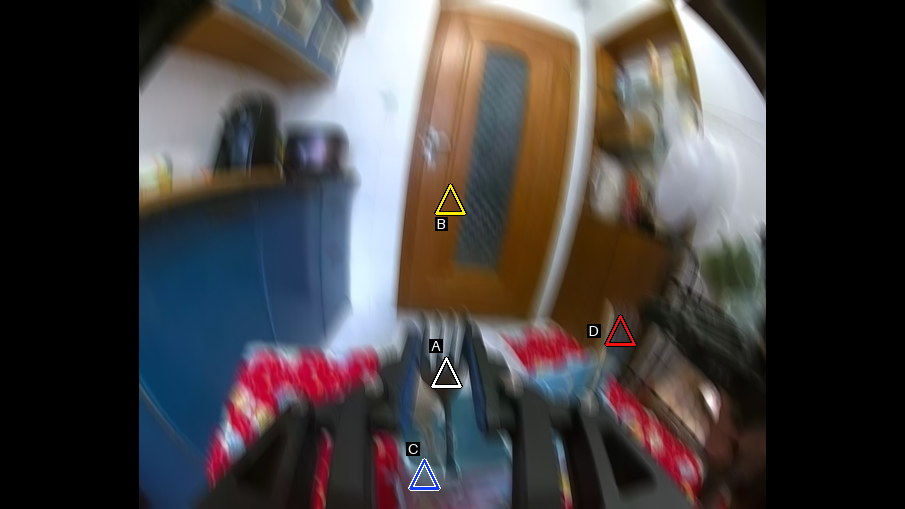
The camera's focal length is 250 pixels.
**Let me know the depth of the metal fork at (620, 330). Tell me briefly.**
0.177 meters.

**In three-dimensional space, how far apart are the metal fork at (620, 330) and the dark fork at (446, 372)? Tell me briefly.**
It's about 0.169 meters.

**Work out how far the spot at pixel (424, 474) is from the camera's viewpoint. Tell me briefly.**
About 0.084 meters from the camera.

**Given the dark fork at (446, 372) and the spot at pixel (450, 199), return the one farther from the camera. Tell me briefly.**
That would be the spot at pixel (450, 199).

